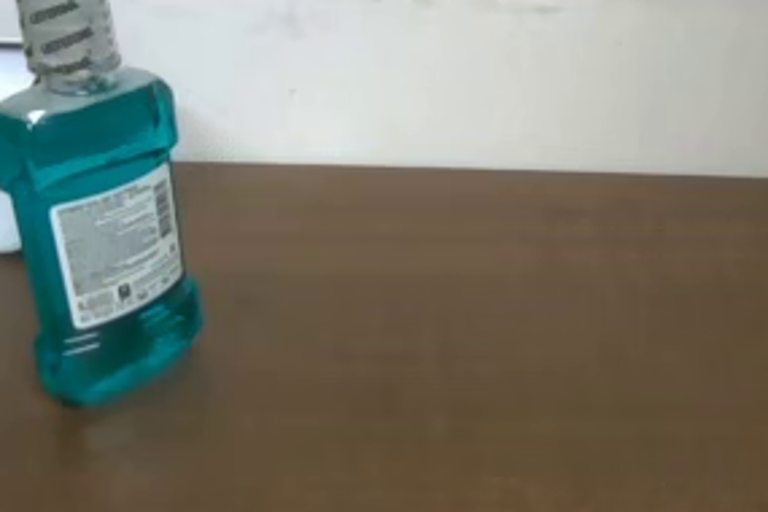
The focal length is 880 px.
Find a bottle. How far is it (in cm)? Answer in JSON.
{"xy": [82, 133], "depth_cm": 33.4}
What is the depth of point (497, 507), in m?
0.343
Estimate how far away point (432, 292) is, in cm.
48.2
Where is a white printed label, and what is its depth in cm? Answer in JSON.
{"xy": [119, 243], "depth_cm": 36.3}
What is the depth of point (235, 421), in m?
0.380
